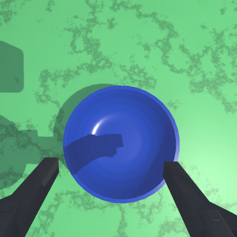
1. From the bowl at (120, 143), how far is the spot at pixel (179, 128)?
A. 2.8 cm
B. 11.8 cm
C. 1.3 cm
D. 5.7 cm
D
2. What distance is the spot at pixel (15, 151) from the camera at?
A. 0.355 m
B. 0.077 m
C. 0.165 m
C
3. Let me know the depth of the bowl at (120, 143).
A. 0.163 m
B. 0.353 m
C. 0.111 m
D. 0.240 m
A
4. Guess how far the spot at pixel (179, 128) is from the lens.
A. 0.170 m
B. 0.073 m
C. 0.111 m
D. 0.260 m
A
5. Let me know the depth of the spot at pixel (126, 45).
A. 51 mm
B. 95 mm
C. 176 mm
C
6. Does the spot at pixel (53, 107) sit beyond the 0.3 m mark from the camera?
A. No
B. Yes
A
